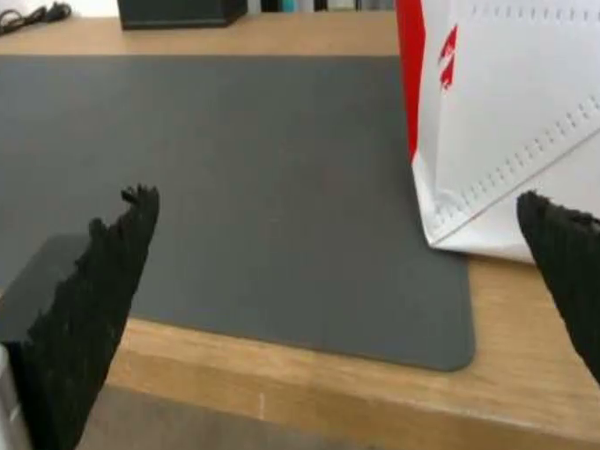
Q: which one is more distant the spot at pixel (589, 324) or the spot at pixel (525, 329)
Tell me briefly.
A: The spot at pixel (525, 329).
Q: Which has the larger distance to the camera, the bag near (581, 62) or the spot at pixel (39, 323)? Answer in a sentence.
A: The bag near (581, 62), it's more distant.
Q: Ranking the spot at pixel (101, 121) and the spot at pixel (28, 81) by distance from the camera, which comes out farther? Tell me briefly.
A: the spot at pixel (28, 81)
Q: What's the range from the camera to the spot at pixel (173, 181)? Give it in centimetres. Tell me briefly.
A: 33.2 centimetres or so.
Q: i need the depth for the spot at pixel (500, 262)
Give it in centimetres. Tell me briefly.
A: About 24.5 centimetres.
